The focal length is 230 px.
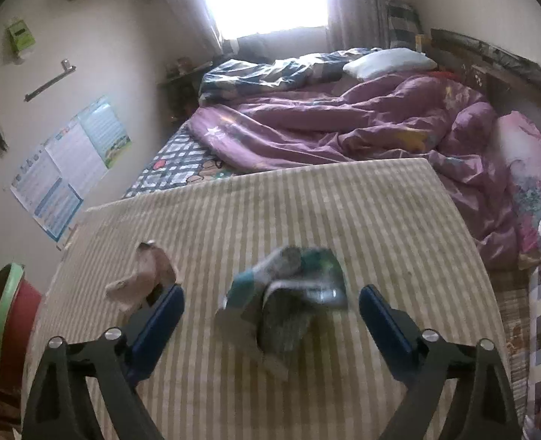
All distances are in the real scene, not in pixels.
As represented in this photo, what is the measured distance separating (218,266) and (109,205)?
0.248 m

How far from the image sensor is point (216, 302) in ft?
0.542

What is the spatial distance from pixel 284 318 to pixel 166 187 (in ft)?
3.082

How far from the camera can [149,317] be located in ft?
0.255

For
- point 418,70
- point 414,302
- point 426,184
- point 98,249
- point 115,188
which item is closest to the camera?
point 414,302

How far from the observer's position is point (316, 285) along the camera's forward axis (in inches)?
5.07

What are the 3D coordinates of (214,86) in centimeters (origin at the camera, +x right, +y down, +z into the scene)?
(-37.7, -90.2, 135.4)

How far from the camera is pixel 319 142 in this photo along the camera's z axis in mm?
827

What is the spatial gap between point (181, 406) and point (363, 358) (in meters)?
0.127

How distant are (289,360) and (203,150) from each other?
1107mm

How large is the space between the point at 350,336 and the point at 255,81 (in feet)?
5.107

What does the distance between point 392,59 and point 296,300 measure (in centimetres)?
136.4

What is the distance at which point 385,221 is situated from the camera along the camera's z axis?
180 mm

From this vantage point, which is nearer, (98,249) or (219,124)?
(98,249)

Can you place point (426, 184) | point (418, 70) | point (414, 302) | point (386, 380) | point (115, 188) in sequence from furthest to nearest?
point (115, 188)
point (418, 70)
point (426, 184)
point (414, 302)
point (386, 380)

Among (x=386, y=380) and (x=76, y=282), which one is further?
(x=76, y=282)

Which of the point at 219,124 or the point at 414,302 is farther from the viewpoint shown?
the point at 219,124

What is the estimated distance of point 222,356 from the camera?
5.34 inches

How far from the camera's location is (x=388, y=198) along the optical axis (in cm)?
19.6

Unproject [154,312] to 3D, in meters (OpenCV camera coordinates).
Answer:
(-0.048, 0.038, 0.081)

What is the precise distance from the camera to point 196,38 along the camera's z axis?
1952mm

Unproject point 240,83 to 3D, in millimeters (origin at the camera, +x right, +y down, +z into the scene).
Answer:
(-190, -871, 1293)

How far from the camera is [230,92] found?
4.341 feet
